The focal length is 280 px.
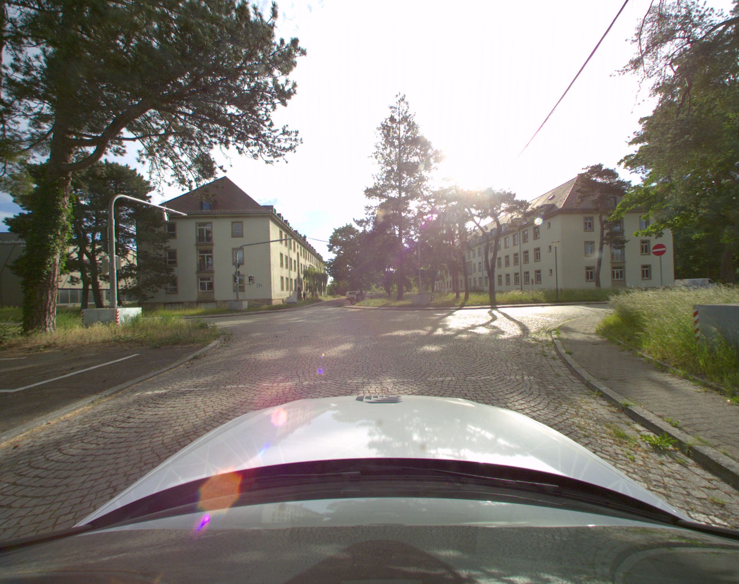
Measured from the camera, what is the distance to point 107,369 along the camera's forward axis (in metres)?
5.92

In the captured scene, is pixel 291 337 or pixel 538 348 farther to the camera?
pixel 291 337

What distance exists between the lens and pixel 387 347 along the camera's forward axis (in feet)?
24.5

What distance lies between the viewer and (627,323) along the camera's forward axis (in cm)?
720

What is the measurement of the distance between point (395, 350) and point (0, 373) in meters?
8.32

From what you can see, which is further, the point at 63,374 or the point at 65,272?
the point at 65,272

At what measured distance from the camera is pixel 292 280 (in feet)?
157

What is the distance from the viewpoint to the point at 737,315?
4.16 m

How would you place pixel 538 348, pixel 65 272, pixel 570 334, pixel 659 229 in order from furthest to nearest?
1. pixel 659 229
2. pixel 65 272
3. pixel 570 334
4. pixel 538 348

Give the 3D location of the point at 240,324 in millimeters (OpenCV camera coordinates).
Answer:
(-7274, 1838, 14983)

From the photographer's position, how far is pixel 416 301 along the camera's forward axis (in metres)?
25.5

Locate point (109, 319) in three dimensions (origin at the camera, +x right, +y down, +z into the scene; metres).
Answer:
(-11.55, 1.26, 12.04)

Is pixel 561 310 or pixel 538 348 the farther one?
pixel 561 310

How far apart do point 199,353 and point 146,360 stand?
1.08 m

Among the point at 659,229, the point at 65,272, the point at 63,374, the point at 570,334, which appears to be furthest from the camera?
the point at 659,229

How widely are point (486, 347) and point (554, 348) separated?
1760mm

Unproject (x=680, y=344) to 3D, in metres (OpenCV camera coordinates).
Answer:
(5.10, 0.89, 4.62)

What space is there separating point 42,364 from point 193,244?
33913 millimetres

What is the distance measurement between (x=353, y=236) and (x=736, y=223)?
39.7m

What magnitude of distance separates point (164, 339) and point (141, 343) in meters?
0.56

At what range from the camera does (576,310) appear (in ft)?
58.7

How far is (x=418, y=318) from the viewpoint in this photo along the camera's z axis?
15.6 m

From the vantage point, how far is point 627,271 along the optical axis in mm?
39127
